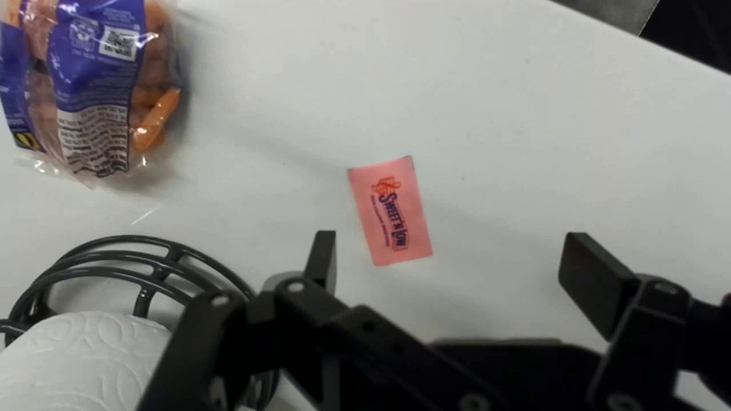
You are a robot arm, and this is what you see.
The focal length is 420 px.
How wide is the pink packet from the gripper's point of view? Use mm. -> 37
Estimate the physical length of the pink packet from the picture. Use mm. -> 62
